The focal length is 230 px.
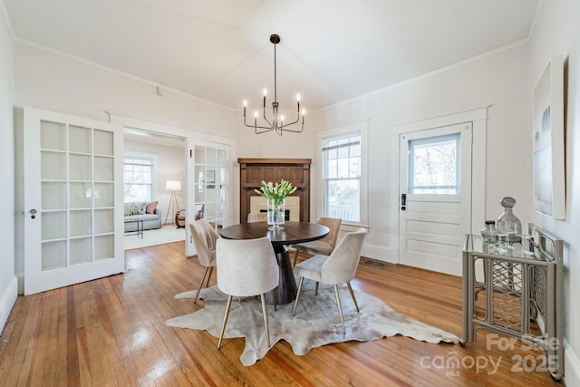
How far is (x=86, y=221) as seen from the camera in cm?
297

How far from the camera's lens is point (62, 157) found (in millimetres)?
2795

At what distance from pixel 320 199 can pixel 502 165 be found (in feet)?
8.65

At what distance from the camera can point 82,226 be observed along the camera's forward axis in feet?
9.63

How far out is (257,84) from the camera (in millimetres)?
3551

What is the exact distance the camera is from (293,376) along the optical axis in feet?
4.71

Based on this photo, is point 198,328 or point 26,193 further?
point 26,193

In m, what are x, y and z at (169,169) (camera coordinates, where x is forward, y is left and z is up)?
(7.93, 4.08, 0.83)

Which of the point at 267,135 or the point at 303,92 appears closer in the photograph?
the point at 303,92

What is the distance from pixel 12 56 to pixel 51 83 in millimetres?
338

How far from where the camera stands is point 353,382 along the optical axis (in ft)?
4.59

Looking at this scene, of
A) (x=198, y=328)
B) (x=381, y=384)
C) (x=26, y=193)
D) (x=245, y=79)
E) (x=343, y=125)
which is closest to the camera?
(x=381, y=384)

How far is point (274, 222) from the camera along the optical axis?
2.58 m

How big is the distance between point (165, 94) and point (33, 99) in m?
1.45

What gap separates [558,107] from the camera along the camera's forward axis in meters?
1.48

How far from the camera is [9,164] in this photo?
2.34 meters

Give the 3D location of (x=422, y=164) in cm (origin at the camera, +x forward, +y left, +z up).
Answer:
(334, -190, 42)

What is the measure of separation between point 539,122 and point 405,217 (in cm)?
188

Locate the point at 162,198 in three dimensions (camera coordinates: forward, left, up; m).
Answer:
(7.78, 4.24, -0.18)

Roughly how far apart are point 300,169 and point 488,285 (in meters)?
3.28

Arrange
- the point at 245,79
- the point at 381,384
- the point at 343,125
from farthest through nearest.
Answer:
1. the point at 343,125
2. the point at 245,79
3. the point at 381,384

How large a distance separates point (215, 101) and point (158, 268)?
2888 mm

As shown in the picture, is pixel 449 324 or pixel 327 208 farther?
pixel 327 208
